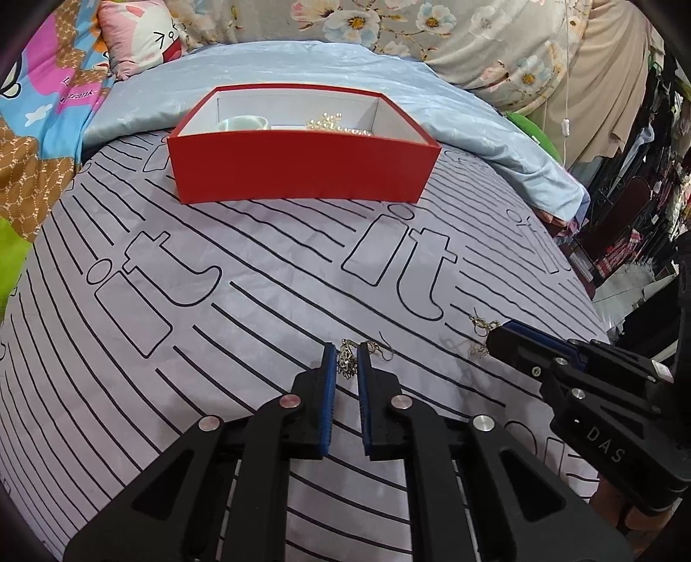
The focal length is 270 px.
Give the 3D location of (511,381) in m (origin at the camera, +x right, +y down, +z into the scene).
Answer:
(0.121, 0.073, 0.157)

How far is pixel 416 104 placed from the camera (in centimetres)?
42.3

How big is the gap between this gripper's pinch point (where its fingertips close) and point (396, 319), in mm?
54

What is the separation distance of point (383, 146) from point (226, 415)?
8.49 inches

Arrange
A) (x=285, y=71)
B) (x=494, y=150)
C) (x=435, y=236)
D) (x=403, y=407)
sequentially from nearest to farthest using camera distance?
(x=403, y=407)
(x=435, y=236)
(x=494, y=150)
(x=285, y=71)

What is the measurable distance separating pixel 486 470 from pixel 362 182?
0.22m

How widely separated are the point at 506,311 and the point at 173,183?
33.0cm

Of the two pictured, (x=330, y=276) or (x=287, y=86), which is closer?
(x=330, y=276)

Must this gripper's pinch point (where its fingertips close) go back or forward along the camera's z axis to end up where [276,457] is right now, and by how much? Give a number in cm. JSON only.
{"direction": "back", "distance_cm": 7.4}

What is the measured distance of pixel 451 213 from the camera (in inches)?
10.14

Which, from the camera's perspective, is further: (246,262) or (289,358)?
(246,262)

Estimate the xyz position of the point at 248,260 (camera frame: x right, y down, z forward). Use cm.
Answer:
(-6.8, -1.4, 17.6)

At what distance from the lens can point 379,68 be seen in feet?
2.12

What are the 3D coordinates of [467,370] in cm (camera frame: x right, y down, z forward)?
(8.2, 6.0, 15.8)

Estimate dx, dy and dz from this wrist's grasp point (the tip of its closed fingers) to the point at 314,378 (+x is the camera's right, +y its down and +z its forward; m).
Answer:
(-0.011, 0.002, -0.036)

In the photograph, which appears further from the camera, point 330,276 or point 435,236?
point 435,236

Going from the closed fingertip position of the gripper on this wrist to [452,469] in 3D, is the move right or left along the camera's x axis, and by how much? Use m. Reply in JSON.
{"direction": "right", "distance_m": 0.026}

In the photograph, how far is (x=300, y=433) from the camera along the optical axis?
0.07m

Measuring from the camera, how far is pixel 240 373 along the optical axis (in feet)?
0.43

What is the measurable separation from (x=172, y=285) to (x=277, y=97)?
279 millimetres

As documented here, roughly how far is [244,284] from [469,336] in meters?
0.16

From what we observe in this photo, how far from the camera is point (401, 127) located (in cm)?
26.6

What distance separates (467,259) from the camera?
8.66 inches

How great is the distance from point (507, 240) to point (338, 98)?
28.1cm

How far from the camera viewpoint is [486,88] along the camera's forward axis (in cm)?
83.7

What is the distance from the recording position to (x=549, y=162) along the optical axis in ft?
1.51

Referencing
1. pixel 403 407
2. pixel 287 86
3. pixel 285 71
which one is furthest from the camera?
pixel 285 71
